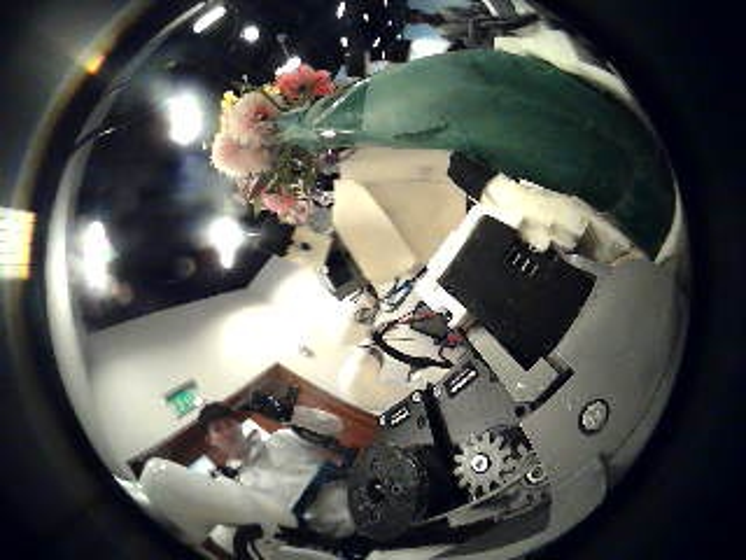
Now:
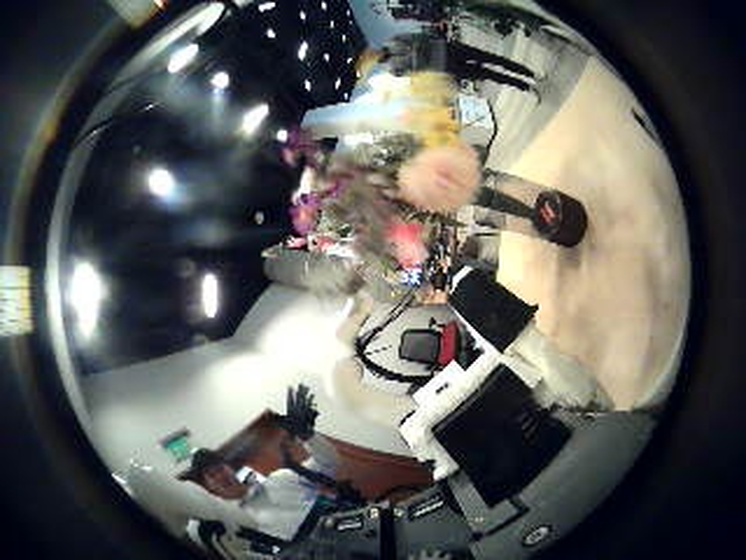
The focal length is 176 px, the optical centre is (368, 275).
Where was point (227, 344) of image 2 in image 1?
[239, 295]
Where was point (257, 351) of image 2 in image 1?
[269, 302]
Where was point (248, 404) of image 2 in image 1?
[257, 356]
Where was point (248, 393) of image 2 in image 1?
[257, 344]
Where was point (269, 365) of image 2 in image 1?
[281, 317]
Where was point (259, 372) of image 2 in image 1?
[271, 324]
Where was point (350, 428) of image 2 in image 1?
[353, 388]
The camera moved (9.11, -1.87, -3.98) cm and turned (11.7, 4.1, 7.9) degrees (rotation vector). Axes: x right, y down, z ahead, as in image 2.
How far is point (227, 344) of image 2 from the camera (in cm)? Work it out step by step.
Match in image 1: (239, 295)
Lens distortion: too large to triangulate
Depth by eye ≈ 204.7 cm
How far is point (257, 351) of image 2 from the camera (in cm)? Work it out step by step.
Match in image 1: (269, 302)
Lens distortion: too large to triangulate
Depth by eye ≈ 206.1 cm
